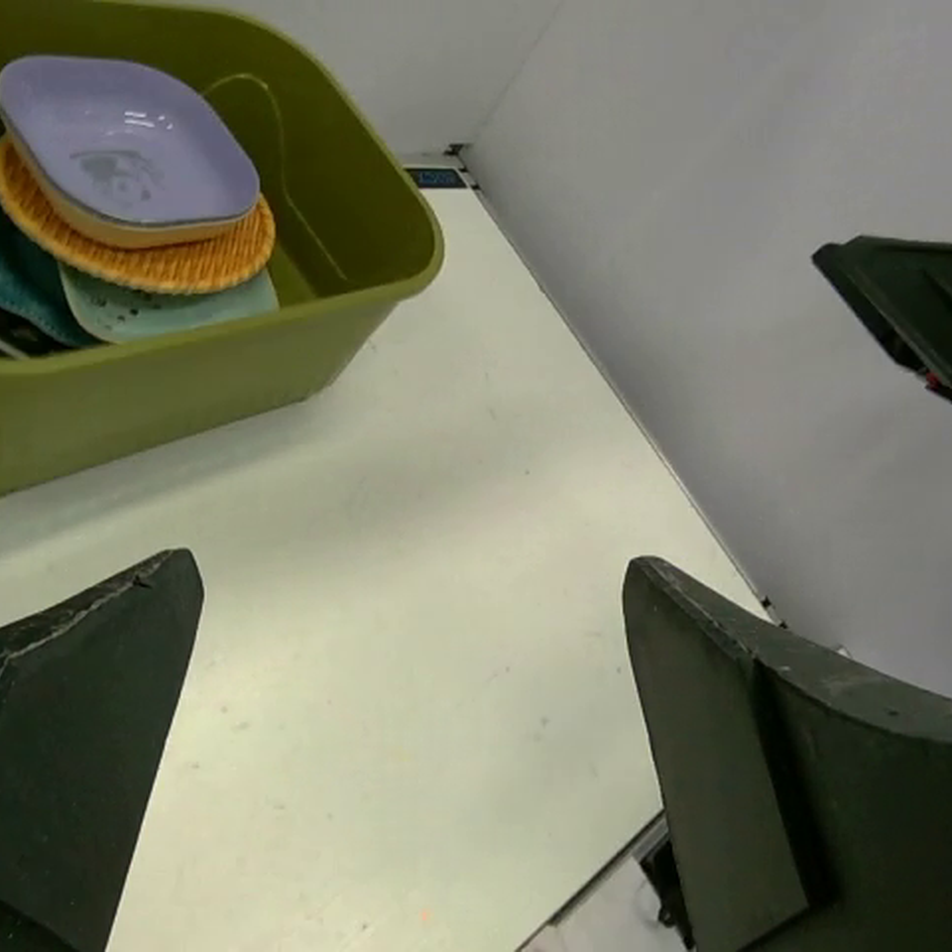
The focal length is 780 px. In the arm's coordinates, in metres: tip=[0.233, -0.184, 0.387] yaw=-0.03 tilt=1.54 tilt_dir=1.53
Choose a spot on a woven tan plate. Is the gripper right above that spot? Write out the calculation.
Woven tan plate: pixel (209, 266)
Going straight down, the gripper lands at: (83, 886)
Gap right in the picture ≈ -0.036 m, after correcting for the viewing angle (in raw pixels, the point is right of the landing spot)
Gap up in the picture ≈ 0.331 m
Picture right, in the arm's axes = (cos(yaw), sin(yaw)) = (cos(-0.03), sin(-0.03)) = (1.000, -0.030)
Picture up, in the arm's axes = (-sin(yaw), cos(yaw)) = (0.030, 1.000)
Move = gap right · picture right + gap up · picture up = -0.036 · (1.000, -0.030) + 0.331 · (0.030, 1.000) = (-0.026, 0.332) m
Goal = tip + move = (0.233, -0.184) + (-0.026, 0.332) = (0.207, 0.148) m
Length of the move = √((-0.026)² + 0.332²) = 0.333 m
Lined up (within 0.02 m)? 0.333 ≥ 0.02, so no
